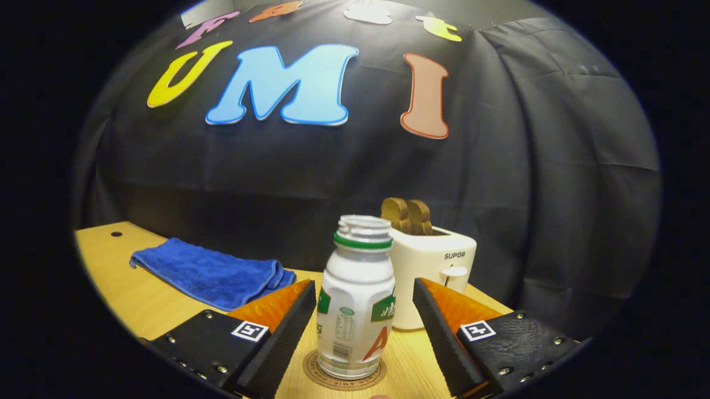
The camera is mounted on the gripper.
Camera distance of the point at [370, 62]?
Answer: 40.8 centimetres
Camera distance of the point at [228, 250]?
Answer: 39.0 centimetres
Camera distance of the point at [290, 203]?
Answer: 40.2 centimetres
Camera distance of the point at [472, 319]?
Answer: 7.2 centimetres
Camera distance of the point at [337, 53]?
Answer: 38.9 centimetres
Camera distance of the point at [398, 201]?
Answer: 29.0 centimetres
